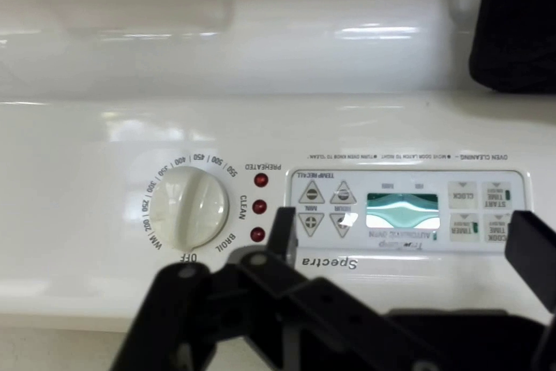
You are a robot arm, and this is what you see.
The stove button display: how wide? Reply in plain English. My estimate is 2.2 centimetres.
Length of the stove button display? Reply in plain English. Around 4.4 centimetres, longest side.
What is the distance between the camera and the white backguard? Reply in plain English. It's 26.1 centimetres away.
